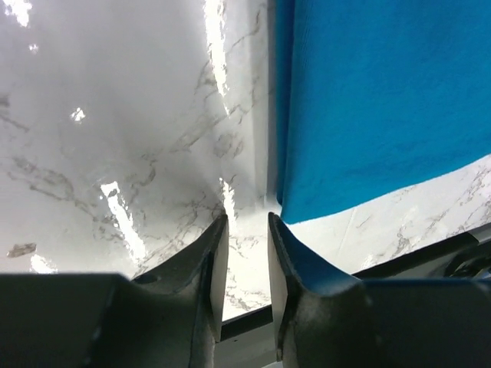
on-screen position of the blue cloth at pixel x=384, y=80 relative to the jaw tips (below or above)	above
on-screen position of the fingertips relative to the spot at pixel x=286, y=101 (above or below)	below
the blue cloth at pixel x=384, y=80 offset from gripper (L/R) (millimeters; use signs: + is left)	-57
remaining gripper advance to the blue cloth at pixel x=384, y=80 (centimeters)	3
